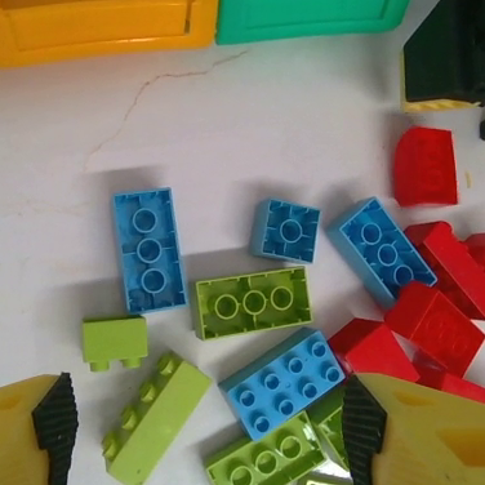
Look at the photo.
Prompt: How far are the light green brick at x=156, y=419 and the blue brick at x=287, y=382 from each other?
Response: 76 millimetres

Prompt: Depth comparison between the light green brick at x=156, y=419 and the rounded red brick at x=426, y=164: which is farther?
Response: the rounded red brick

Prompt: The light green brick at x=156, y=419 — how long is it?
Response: 64 millimetres

